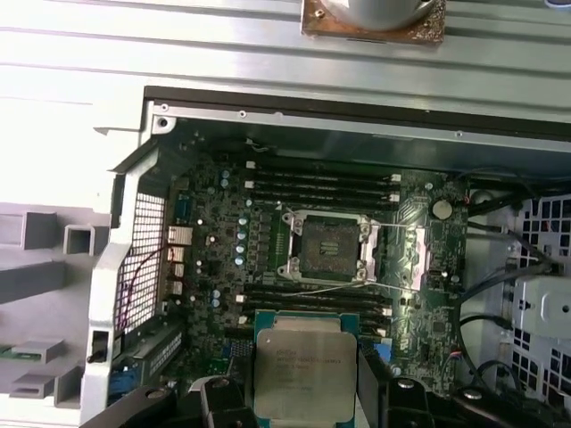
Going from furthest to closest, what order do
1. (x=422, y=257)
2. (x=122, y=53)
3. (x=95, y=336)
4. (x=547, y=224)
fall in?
1. (x=122, y=53)
2. (x=547, y=224)
3. (x=422, y=257)
4. (x=95, y=336)

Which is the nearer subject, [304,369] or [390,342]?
[304,369]

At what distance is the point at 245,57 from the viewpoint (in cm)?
39.9

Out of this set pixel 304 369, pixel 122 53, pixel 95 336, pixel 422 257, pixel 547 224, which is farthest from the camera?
pixel 122 53

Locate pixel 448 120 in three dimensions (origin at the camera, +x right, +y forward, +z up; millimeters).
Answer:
(104, 222, 61)

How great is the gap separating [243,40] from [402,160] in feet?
0.74

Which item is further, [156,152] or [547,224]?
[547,224]

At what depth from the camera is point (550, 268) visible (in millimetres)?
306

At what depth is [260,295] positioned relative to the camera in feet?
1.20

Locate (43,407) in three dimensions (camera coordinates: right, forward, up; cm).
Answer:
(-26.5, 38.6, -21.0)

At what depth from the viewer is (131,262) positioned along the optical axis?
27.3cm

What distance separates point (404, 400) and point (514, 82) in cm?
42.6

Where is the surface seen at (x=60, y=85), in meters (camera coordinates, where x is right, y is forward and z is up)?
(-0.255, 0.399, 0.151)

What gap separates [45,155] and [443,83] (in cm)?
45.8

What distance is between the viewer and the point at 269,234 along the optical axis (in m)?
0.37

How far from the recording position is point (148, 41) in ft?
1.31

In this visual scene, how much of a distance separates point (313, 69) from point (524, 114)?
0.24 m

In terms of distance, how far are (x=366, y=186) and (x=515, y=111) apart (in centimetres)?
19.9

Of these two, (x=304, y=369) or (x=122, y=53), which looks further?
(x=122, y=53)

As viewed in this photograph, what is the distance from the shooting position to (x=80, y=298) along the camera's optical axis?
0.39 m

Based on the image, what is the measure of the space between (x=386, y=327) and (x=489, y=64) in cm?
31.6

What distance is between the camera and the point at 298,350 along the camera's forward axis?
14.9 centimetres

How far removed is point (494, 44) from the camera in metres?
0.40
